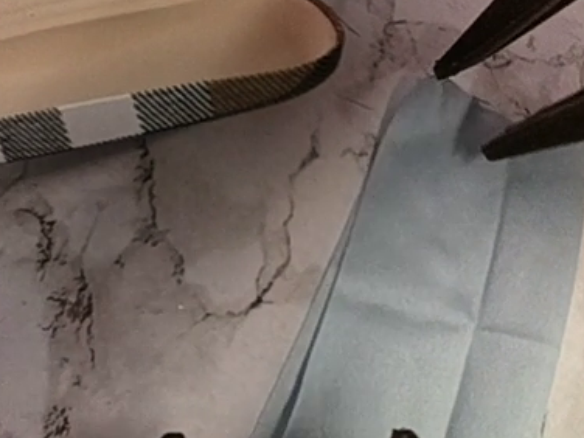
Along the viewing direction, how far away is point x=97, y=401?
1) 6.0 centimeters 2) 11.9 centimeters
2) 11.9 centimeters
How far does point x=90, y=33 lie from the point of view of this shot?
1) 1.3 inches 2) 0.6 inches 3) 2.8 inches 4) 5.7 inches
4) 5.7 inches
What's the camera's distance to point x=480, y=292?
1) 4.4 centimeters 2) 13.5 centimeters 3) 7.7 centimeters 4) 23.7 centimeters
2) 13.5 centimeters
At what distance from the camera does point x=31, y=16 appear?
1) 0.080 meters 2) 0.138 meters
2) 0.138 meters
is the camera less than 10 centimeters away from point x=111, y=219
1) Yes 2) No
2) No
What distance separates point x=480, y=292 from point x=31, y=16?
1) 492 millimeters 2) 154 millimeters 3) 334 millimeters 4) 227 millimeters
2) 154 millimeters
